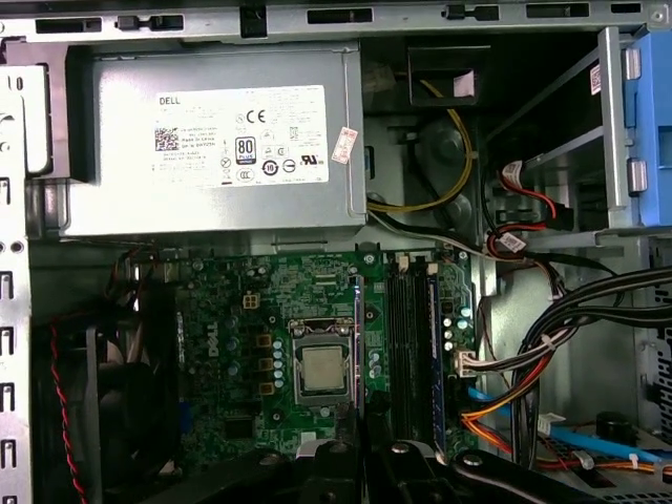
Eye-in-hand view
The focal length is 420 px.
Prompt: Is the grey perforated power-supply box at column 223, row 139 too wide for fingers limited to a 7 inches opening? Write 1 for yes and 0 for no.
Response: 0

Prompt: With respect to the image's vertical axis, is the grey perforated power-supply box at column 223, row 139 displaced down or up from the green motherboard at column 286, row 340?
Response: up

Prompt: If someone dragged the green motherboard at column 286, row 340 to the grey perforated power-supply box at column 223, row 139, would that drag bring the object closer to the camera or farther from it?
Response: closer

